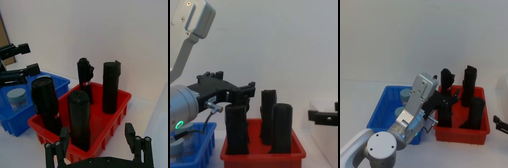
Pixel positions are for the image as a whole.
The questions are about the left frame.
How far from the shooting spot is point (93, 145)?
0.272m

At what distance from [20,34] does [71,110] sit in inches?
26.23

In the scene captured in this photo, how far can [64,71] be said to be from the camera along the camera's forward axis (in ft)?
2.251

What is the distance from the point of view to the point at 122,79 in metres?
0.519

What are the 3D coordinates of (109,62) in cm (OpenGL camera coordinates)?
(7.2, 5.9, -37.9)

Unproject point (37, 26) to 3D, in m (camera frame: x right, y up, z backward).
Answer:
(-0.214, 0.264, -0.648)

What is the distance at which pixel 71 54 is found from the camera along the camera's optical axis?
608 millimetres

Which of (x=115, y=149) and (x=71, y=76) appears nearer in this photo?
(x=115, y=149)

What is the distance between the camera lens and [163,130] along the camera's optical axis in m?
0.370

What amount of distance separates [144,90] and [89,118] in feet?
1.012

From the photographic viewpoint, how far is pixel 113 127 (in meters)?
0.352

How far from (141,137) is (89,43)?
370 millimetres

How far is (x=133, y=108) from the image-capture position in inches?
18.24

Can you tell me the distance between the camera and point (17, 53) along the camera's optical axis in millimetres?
283

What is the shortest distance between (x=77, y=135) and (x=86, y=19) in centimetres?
39.5

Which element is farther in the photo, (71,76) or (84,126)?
(71,76)

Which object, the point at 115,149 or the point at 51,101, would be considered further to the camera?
the point at 115,149

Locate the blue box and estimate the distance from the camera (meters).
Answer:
(4,112), 0.467 meters
